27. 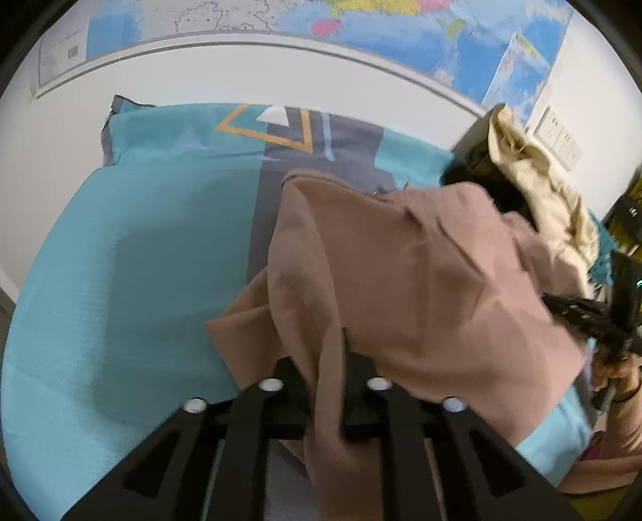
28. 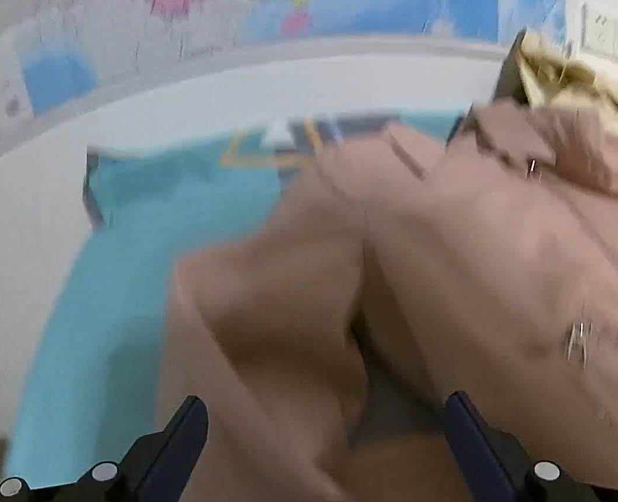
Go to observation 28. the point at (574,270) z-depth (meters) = 0.241
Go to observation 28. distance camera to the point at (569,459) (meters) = 0.137
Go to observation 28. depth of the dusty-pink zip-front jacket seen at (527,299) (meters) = 0.222
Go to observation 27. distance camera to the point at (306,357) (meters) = 0.089
